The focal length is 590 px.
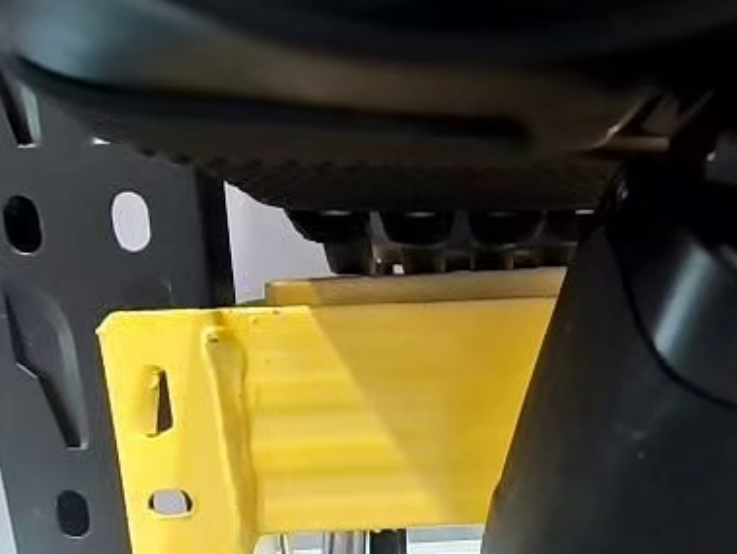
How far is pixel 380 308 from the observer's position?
5.20 inches

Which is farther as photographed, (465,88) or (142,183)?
(142,183)

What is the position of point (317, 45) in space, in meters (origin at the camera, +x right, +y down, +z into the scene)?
(-0.004, -0.020, 0.055)

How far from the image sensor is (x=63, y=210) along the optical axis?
0.15 metres

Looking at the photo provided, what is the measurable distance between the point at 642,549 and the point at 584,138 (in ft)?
0.15

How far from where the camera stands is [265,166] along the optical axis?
0.08m

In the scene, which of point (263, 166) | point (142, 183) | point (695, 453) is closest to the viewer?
point (695, 453)

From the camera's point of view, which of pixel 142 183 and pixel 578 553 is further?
pixel 142 183

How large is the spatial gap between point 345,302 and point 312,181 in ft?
0.18

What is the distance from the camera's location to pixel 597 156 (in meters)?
0.07

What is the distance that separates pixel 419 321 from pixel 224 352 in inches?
1.74

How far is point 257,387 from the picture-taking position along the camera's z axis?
0.14 metres

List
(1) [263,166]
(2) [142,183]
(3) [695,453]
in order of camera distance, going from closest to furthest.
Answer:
(3) [695,453] < (1) [263,166] < (2) [142,183]

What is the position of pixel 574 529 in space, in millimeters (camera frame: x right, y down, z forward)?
(24, 30, 63)

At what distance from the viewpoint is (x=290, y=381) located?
13.8 centimetres

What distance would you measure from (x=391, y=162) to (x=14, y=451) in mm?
137

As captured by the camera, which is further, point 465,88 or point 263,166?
point 263,166

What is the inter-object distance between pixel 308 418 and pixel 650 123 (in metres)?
0.10

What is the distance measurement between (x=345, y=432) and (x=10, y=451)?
3.31 inches

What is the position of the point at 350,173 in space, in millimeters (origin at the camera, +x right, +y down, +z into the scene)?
(-2, -14, 82)

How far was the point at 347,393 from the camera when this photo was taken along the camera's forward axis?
0.14 m

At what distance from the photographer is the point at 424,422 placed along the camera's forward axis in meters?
0.13

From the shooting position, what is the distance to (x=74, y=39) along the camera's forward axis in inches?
2.34
